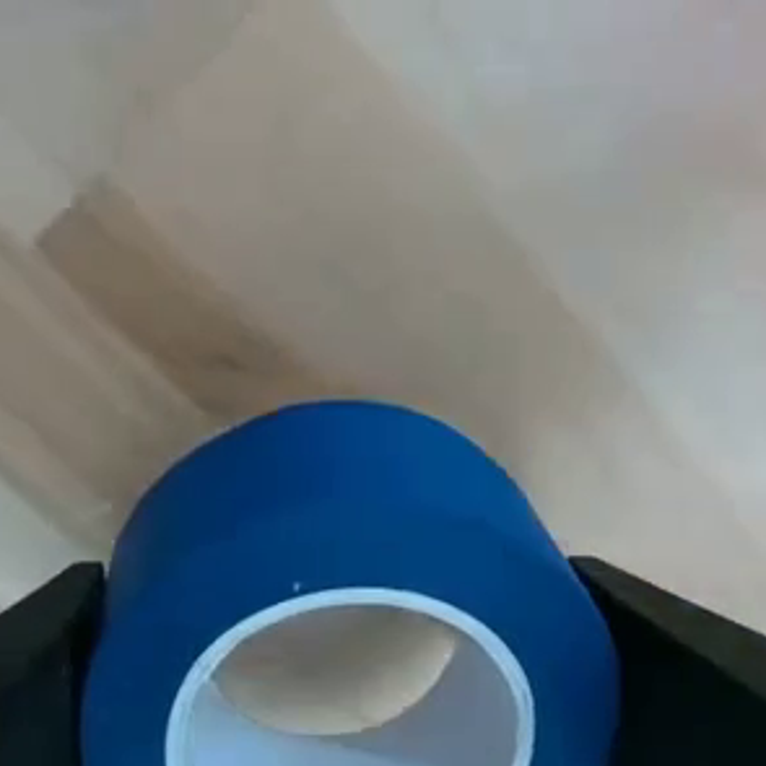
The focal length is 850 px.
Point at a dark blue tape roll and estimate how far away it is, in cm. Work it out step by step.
Position in the image: (338, 494)
Endpoints: (94, 667), (614, 667)
Size in pixels = 614 - 94 = 520 px
Actual size ≈ 5.3 cm
Depth = focal length · actual size / size in pixels = 850 · 5.3 / 520 = 8.7 cm
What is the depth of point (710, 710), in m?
0.07
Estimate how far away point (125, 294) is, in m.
0.10
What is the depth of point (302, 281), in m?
0.10
